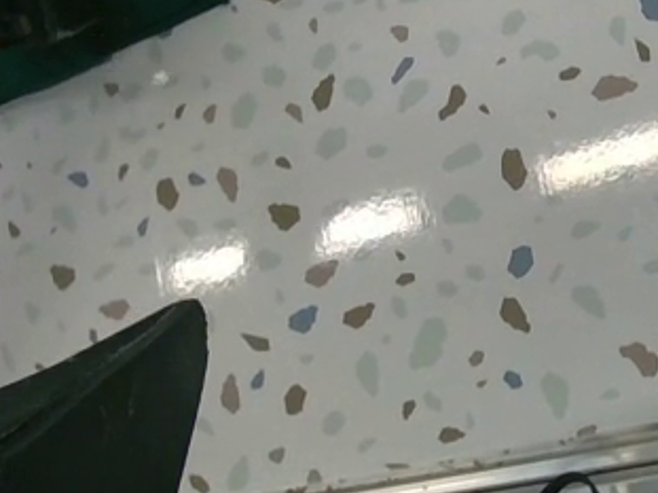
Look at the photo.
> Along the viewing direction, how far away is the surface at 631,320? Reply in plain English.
Estimated at 37.2 cm.
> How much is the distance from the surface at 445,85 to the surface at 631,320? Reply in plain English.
I get 14.9 cm.
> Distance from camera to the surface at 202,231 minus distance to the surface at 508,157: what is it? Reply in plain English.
7.8 cm.
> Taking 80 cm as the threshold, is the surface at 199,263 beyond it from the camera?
No.
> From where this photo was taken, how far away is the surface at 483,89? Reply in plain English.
Depth: 41.0 cm.
